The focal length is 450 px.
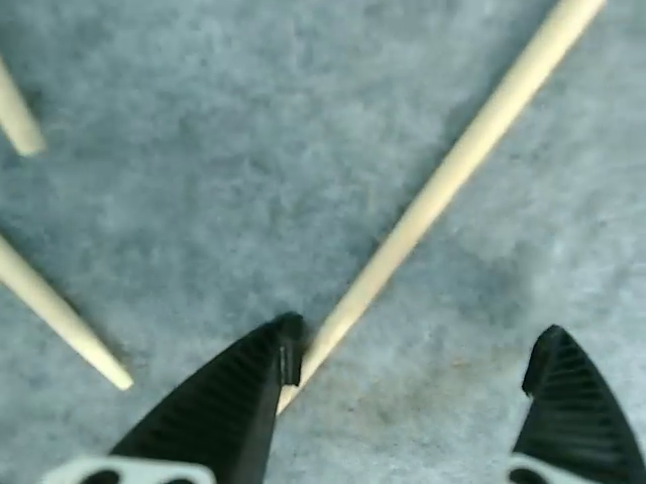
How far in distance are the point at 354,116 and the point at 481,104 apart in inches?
1.06

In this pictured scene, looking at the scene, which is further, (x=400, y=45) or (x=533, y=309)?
(x=533, y=309)

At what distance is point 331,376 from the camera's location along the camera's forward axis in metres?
0.134

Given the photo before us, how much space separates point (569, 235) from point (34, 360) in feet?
0.492

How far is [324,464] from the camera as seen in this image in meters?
0.152

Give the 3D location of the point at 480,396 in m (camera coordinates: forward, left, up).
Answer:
(0.137, -0.043, -0.047)

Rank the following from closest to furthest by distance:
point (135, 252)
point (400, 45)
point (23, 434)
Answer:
point (400, 45)
point (135, 252)
point (23, 434)

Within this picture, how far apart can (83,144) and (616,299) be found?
5.34 inches

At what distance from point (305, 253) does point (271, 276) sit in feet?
0.038

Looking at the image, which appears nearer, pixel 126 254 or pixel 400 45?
pixel 400 45

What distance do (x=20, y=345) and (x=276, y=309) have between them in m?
0.075

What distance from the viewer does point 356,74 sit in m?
0.094

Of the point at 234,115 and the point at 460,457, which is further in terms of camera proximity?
the point at 460,457

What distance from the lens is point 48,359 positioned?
0.132m

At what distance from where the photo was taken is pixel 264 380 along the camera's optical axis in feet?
0.330

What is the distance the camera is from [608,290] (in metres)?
0.118

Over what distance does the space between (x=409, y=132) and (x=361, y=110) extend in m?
0.011

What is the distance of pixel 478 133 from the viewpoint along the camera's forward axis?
0.098 meters

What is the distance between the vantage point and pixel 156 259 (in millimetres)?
116

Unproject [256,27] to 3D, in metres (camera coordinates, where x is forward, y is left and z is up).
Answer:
(0.090, 0.016, 0.042)

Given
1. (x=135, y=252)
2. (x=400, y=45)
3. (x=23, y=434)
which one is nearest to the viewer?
(x=400, y=45)

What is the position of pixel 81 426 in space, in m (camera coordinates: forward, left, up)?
(0.145, 0.082, -0.059)

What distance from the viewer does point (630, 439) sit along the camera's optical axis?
79mm
